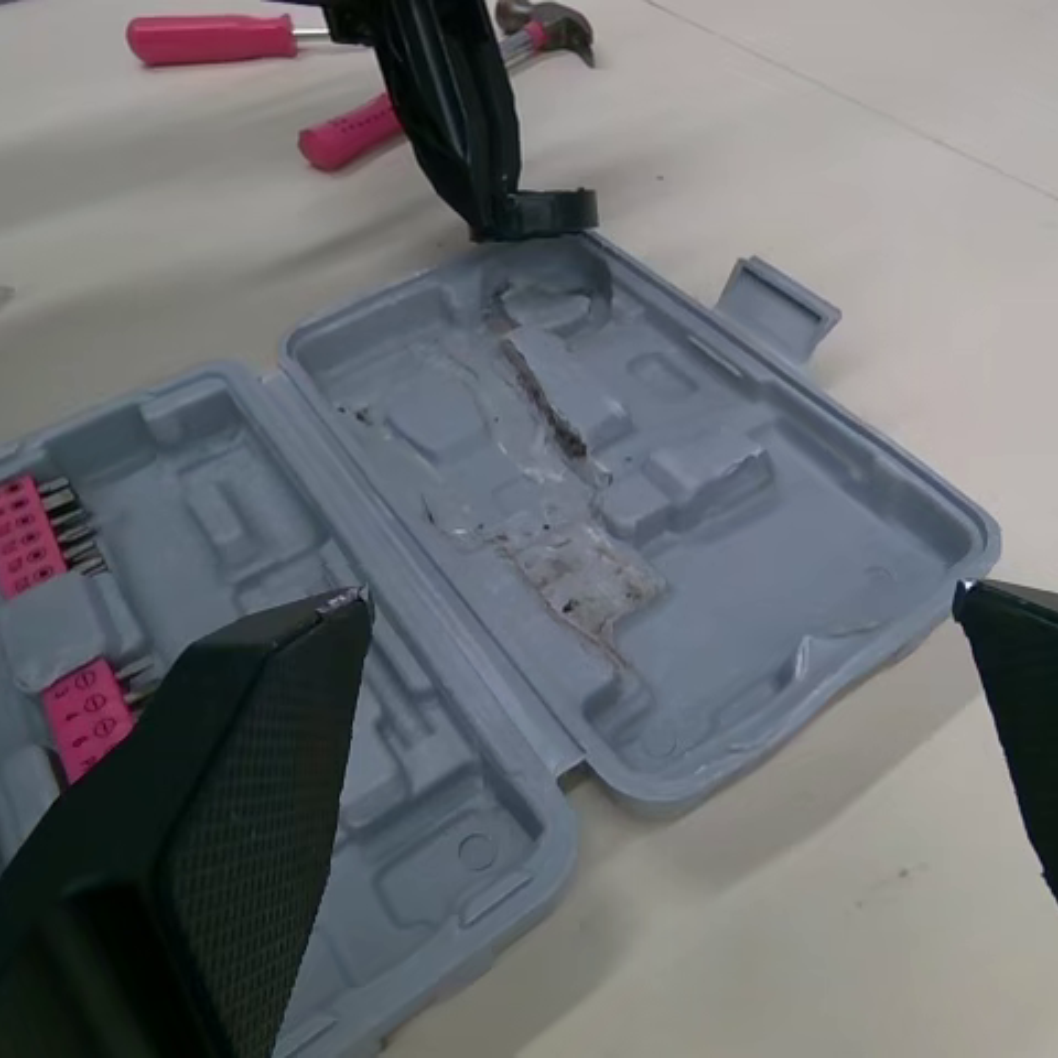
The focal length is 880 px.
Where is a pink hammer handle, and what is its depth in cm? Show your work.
Position in the image: (164, 38)
Edge pixels: (128, 40), (294, 40)
Apparent size = 294 − 128 = 166 px
Actual size ≈ 8.5 cm
Distance from the camera = focal length × actual size ÷ apparent size = 880 × 8.5 ÷ 166 = 45.1 cm
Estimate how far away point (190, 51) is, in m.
0.460
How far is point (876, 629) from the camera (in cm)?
20.3
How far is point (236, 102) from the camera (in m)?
0.437
